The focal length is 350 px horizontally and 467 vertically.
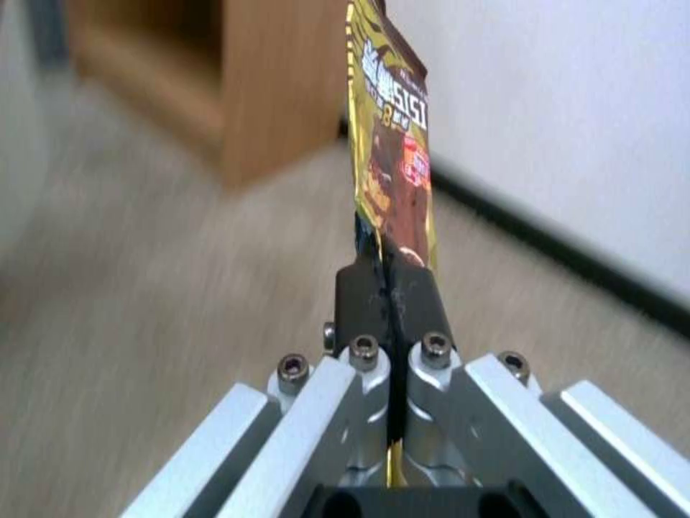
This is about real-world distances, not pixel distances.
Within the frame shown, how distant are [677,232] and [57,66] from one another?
1.086m

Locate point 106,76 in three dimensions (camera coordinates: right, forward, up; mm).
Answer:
(-426, 616, 243)

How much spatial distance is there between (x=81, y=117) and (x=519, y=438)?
70.5 cm

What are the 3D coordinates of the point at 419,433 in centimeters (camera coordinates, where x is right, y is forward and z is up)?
(2.0, 9.7, -3.6)

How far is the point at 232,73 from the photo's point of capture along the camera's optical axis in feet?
1.514

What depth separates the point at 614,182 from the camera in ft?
1.786

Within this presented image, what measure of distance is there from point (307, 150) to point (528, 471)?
2.114 feet

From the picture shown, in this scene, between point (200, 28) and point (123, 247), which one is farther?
point (200, 28)

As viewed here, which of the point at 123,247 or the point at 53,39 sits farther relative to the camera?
the point at 53,39

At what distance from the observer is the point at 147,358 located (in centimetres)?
32.2

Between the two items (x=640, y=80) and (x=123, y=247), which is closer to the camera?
(x=123, y=247)

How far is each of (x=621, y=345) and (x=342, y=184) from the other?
0.471 m

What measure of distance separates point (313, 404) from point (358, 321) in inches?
1.49

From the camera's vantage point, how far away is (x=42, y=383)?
286mm

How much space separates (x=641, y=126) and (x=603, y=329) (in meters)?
0.231

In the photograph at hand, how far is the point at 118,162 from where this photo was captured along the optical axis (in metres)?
0.507

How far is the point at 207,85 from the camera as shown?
58.8cm

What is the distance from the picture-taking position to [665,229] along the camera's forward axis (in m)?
0.529

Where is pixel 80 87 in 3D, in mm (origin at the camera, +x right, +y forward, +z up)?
(-482, 630, 234)

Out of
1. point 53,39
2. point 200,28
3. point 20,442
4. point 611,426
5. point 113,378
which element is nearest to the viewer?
point 611,426

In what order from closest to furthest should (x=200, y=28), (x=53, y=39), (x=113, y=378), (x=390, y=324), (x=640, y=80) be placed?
(x=390, y=324)
(x=113, y=378)
(x=640, y=80)
(x=53, y=39)
(x=200, y=28)

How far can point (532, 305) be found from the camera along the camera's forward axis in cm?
52.2

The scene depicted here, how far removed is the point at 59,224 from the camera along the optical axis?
0.401 meters
